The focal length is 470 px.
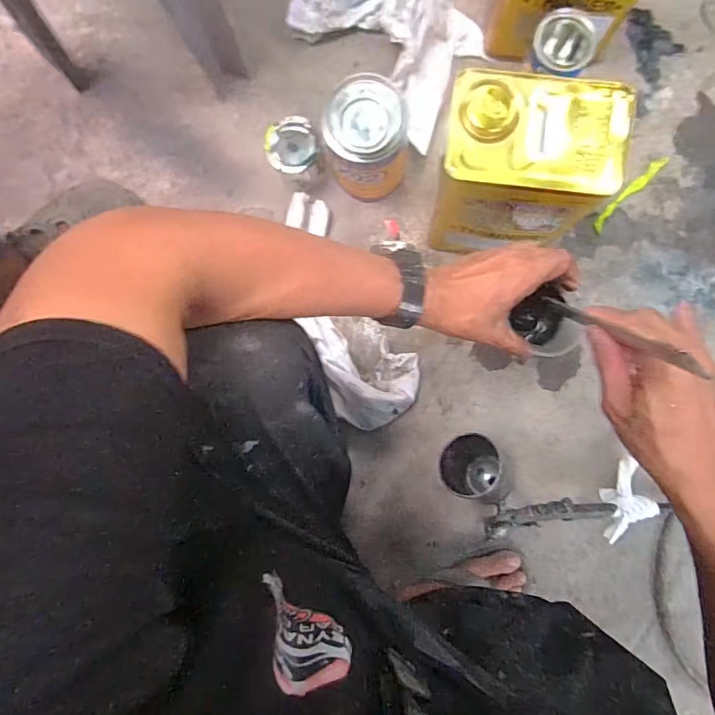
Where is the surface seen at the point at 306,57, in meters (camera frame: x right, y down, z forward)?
(-0.074, -0.440, 0.724)

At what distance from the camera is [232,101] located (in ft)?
2.344

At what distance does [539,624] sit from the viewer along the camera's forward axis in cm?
41.9

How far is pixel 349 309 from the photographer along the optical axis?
0.357 meters

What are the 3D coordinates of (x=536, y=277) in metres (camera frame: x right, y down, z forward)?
(0.152, -0.068, 0.400)

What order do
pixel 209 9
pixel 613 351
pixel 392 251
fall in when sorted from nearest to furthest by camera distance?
pixel 613 351 < pixel 392 251 < pixel 209 9

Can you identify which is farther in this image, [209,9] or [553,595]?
[553,595]

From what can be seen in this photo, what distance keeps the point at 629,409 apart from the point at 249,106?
65.8 centimetres

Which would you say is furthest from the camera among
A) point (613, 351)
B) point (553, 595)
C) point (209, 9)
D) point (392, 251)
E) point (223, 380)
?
point (553, 595)

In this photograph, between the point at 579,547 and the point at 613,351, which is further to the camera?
the point at 579,547

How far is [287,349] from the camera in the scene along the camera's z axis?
32.0cm

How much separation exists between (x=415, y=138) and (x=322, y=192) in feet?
0.493

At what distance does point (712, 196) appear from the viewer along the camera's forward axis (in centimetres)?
66.5

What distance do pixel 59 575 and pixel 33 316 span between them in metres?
0.118

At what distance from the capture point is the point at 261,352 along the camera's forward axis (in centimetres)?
31.0

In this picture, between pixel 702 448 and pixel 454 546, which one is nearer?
pixel 702 448

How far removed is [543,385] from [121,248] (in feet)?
1.946

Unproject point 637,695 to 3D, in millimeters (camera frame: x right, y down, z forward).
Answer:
(215, 260, 342)

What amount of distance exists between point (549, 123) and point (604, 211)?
0.942 feet

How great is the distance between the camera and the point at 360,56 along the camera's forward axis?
723 mm

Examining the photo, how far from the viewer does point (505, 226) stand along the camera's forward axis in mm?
556

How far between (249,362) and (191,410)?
46 millimetres

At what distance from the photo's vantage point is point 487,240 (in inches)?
22.51
